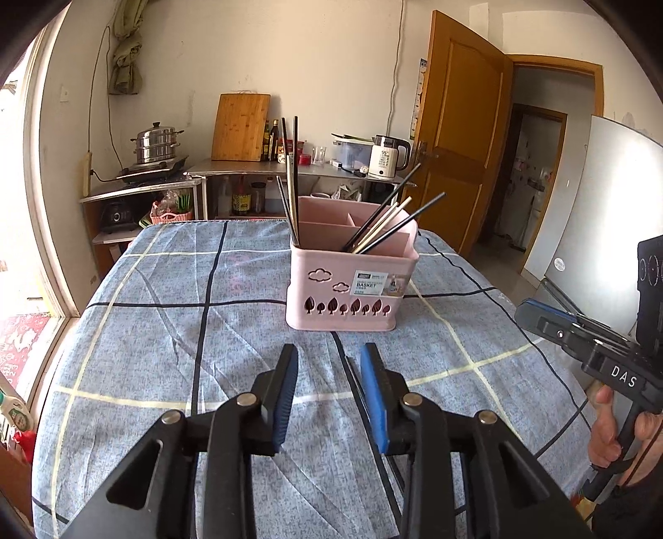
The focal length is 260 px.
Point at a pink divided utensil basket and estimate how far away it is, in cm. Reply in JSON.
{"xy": [337, 290], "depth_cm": 28.8}
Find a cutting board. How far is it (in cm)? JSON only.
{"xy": [243, 113], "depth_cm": 117.2}
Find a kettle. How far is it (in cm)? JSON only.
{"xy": [385, 154], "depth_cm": 115.0}
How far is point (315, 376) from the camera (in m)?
0.252
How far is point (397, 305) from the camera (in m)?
0.312
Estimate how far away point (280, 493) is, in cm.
14.7
